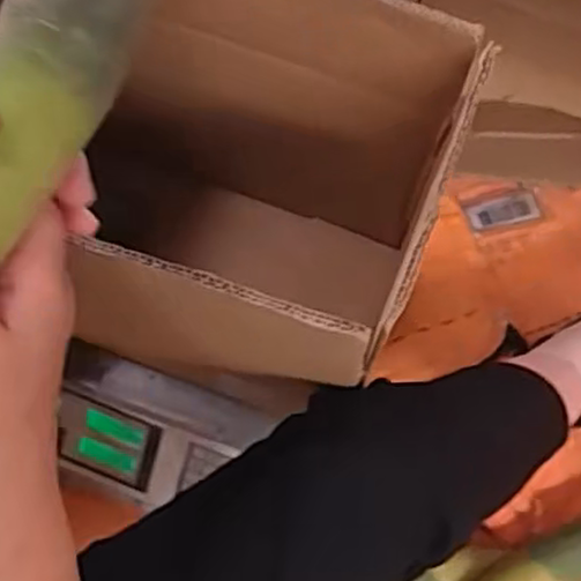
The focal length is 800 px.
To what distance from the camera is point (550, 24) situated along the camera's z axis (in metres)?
0.772

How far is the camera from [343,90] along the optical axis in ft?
1.760

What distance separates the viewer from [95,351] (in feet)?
2.380

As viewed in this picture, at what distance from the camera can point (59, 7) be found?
28.9cm

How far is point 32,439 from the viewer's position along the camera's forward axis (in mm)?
294

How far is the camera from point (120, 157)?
773mm

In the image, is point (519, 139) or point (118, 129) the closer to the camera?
point (118, 129)

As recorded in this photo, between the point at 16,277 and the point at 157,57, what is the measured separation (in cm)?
32.5

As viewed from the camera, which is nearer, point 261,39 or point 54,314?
point 54,314

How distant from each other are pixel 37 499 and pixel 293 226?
49.8 centimetres

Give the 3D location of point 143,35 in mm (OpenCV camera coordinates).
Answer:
(-105, -183, 561)

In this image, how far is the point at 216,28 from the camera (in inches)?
20.61

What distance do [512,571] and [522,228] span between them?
1.217 ft

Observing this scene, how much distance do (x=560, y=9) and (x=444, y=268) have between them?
29.7cm

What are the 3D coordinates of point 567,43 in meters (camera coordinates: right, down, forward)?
(0.275, -0.245, 0.768)

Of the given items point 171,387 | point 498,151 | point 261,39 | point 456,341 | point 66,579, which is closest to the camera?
point 66,579

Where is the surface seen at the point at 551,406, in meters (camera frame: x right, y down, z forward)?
(0.210, 0.092, 0.647)

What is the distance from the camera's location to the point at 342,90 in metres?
0.537

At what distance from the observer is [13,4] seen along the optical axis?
29.2cm

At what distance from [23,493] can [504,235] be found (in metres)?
0.717

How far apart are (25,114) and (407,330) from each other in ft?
1.985

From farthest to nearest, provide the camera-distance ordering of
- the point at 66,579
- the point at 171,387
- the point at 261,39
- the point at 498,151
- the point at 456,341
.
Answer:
the point at 498,151
the point at 456,341
the point at 171,387
the point at 261,39
the point at 66,579

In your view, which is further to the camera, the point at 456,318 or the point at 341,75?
the point at 456,318
